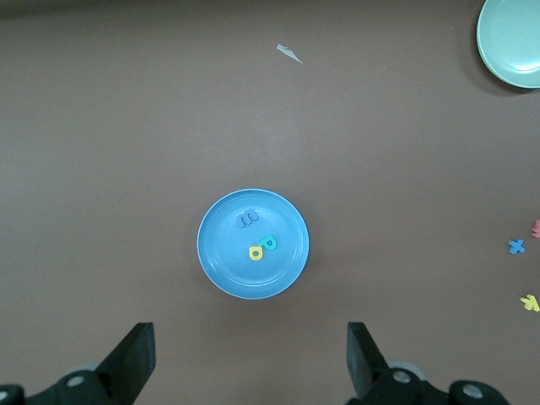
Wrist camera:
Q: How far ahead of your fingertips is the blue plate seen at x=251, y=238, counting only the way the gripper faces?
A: The blue plate seen at x=251, y=238: 43.0 cm.
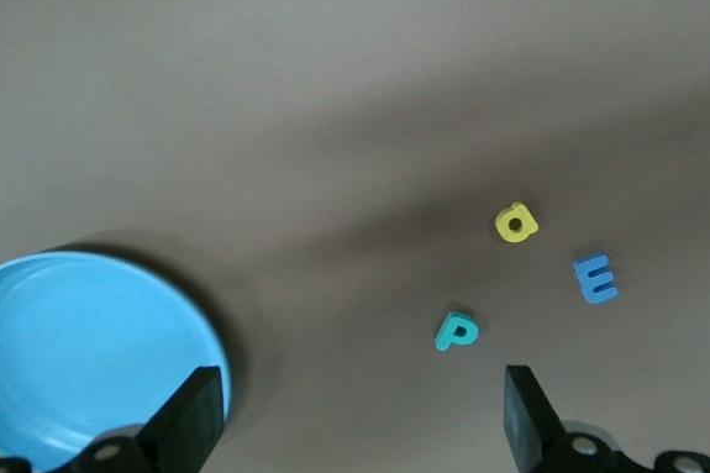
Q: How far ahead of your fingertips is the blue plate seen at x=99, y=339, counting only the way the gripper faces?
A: The blue plate seen at x=99, y=339: 18.1 cm.
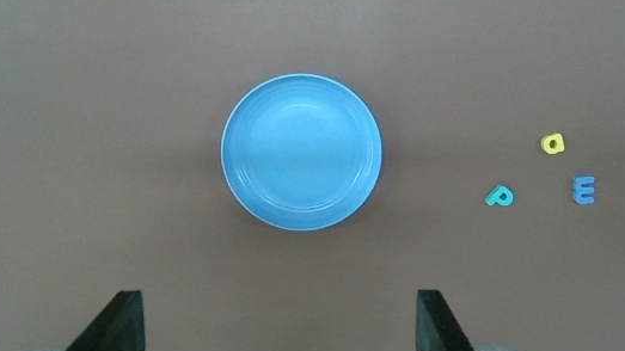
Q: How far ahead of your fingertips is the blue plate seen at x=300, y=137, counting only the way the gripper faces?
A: The blue plate seen at x=300, y=137: 42.4 cm.
